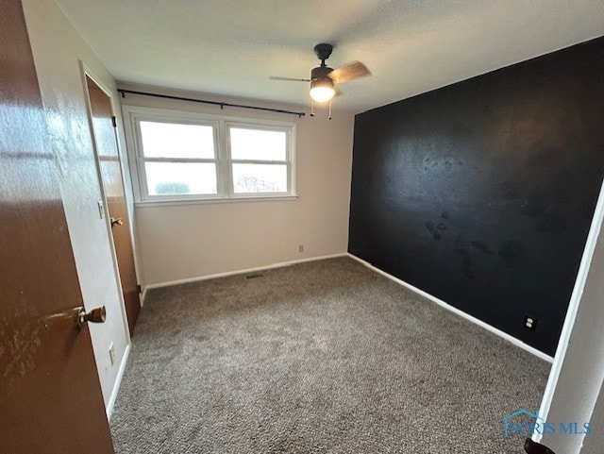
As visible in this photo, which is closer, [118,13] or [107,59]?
[118,13]

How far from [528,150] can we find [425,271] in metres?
1.52

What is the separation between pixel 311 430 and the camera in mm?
1390

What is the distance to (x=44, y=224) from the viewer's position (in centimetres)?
65

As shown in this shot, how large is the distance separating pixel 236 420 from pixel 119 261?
5.14 ft

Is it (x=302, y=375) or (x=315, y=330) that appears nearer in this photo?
(x=302, y=375)

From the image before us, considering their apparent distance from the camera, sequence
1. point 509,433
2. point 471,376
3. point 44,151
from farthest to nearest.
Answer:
point 471,376
point 509,433
point 44,151

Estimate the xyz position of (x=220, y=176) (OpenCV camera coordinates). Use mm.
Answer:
(-1045, -640, 3178)

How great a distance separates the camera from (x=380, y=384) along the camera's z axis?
170 cm

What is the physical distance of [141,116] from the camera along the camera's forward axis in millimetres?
2715

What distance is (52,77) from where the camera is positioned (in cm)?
121

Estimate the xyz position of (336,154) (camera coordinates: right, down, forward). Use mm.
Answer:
(529, -1116, 3812)

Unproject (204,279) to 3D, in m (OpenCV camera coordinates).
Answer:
(-1.29, 0.70, 3.29)

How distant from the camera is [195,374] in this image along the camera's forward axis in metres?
1.77

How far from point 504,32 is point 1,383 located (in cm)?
262

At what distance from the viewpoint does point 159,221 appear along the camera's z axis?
2.95 meters

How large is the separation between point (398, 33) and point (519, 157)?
4.53 feet

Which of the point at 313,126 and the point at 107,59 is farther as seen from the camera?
the point at 313,126

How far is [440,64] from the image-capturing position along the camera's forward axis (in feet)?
6.70

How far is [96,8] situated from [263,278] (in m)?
2.82

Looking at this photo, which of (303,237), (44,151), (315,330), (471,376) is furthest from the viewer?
(303,237)

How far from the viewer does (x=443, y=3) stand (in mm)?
1327

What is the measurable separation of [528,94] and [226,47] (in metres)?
2.33
